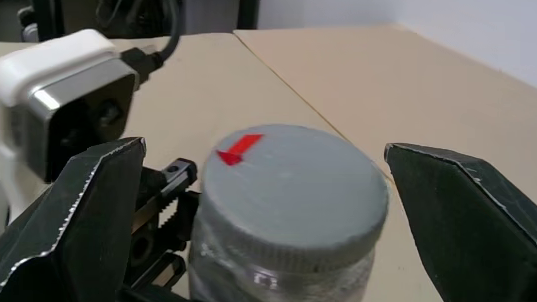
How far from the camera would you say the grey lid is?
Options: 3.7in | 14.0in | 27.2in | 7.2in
3.7in
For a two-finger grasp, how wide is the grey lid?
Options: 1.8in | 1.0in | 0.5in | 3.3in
1.8in
